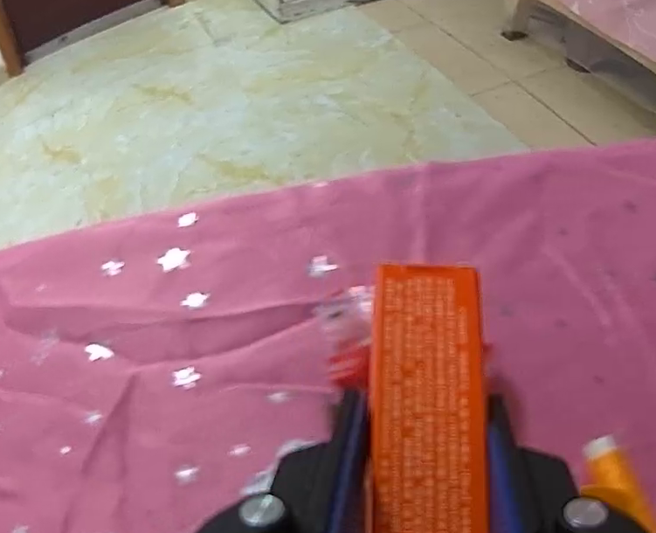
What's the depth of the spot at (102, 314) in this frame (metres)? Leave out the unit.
0.264
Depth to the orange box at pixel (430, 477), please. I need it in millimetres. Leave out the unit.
99
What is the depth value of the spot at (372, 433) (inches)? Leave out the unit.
4.1
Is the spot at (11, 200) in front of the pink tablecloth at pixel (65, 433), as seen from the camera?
nope
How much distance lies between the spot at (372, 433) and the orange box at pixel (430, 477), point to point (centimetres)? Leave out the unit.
1.5
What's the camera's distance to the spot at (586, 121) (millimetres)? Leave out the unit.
1488
